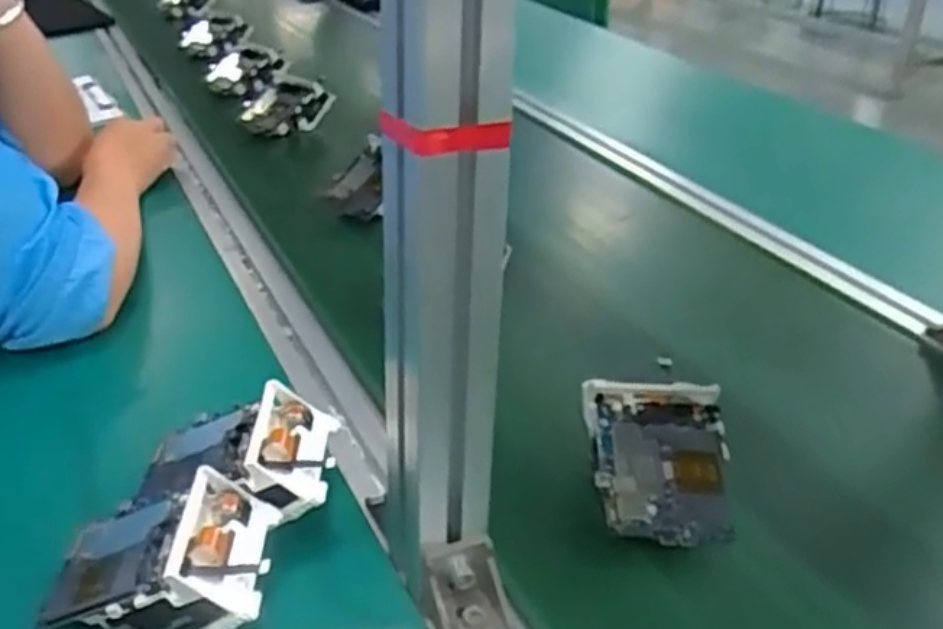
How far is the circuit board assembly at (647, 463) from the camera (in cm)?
50.5
